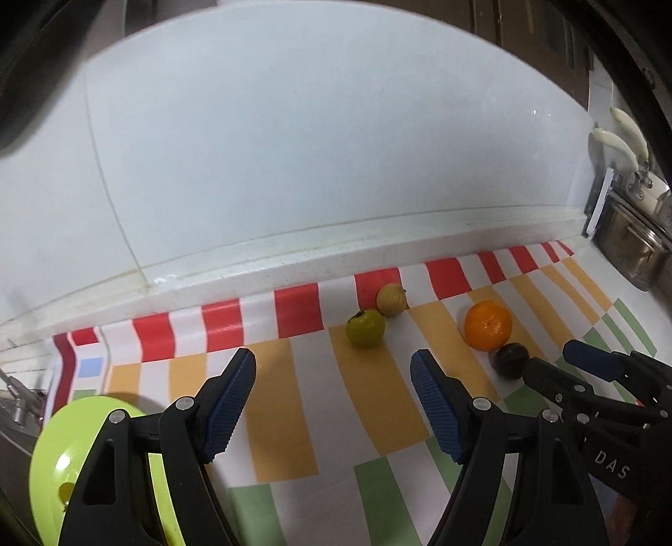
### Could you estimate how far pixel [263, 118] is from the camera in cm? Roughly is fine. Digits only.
14

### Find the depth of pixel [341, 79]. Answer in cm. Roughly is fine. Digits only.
14

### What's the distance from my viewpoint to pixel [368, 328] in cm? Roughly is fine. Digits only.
18

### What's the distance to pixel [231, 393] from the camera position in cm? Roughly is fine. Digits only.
8

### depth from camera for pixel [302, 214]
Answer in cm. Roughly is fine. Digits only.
20

